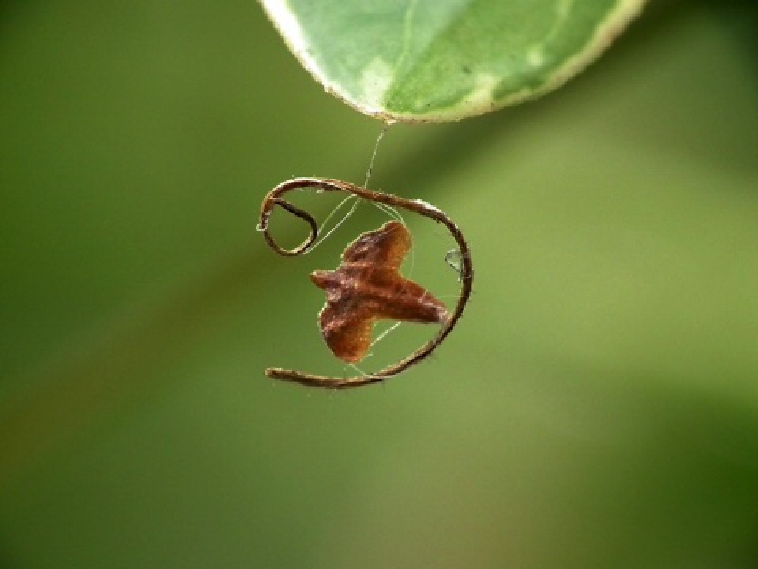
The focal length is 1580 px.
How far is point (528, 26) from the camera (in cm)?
9.9
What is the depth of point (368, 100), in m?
0.096
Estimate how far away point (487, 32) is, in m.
0.097
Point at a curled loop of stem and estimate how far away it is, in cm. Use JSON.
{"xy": [311, 241], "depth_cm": 10.5}
